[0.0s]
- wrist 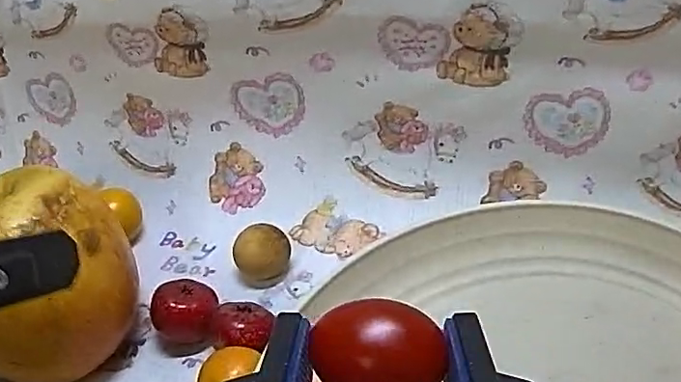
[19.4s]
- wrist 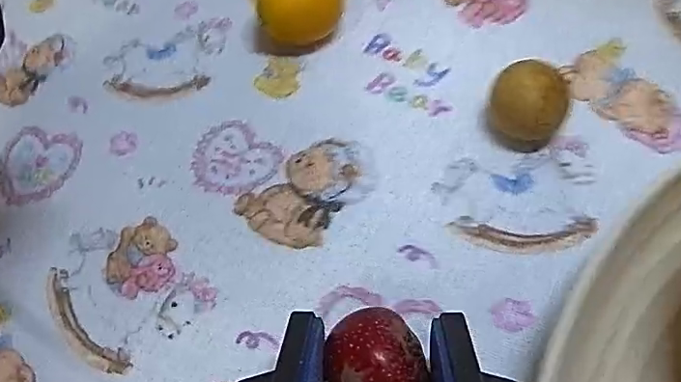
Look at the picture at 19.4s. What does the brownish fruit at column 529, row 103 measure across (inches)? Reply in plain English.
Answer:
The estimated width of the brownish fruit at column 529, row 103 is 0.9in.
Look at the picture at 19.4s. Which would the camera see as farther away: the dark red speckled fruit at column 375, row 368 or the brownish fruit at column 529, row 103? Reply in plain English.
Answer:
Between the brownish fruit at column 529, row 103 and the dark red speckled fruit at column 375, row 368, the one that lies farther from the camera is the brownish fruit.
